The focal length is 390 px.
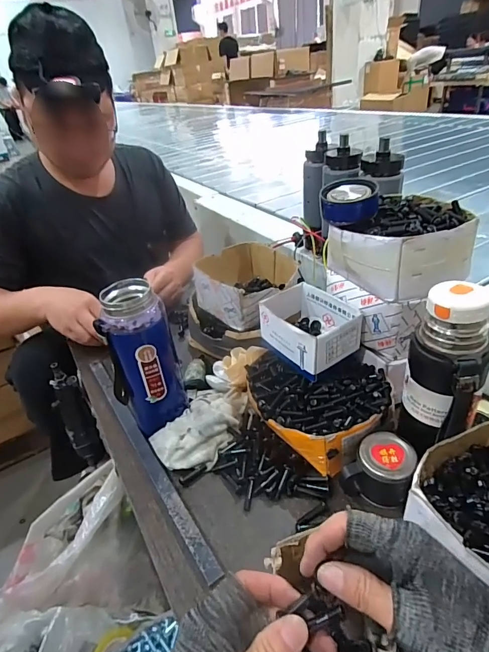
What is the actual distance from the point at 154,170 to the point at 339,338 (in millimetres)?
780

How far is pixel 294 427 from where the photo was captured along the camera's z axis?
46.1cm

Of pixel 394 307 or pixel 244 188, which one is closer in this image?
pixel 394 307

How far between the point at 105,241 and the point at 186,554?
75.9cm

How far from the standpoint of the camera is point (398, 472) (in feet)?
1.336

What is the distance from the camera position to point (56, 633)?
0.795 metres

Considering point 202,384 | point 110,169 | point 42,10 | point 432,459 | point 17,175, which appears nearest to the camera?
point 432,459

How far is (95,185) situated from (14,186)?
169mm

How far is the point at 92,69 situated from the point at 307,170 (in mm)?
457

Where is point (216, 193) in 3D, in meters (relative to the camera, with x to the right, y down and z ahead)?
(-0.098, -0.466, 1.353)

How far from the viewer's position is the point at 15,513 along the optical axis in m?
1.245

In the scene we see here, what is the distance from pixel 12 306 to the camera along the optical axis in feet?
2.635

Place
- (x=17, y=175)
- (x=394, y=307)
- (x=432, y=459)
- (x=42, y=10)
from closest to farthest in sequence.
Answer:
(x=432, y=459) → (x=394, y=307) → (x=42, y=10) → (x=17, y=175)

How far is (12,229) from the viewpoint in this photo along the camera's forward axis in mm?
859

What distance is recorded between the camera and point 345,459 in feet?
1.522

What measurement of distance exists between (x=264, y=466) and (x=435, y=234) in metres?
0.336

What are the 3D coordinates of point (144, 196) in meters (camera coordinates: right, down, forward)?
(-0.260, -0.338, 1.004)

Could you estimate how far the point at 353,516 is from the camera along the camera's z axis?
0.266m

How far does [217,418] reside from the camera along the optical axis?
52.2cm

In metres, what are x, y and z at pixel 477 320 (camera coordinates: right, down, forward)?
(0.211, -0.005, 0.348)

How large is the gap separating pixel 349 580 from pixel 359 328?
0.298m

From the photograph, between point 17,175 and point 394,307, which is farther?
point 17,175
